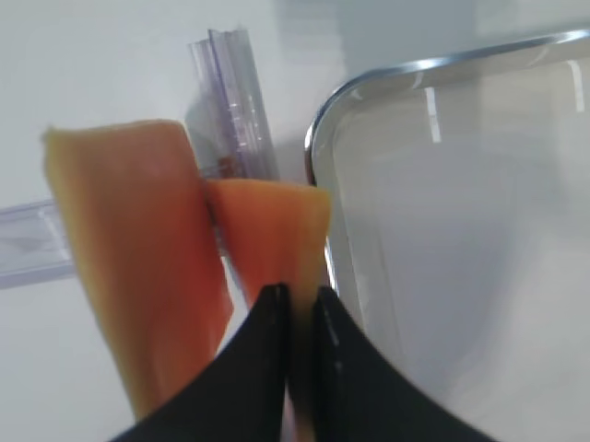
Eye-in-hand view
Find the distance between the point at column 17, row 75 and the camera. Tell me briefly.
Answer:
180 millimetres, roughly.
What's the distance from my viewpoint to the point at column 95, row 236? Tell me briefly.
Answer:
Depth: 98 millimetres.
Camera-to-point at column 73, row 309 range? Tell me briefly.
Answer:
Depth: 209 millimetres.
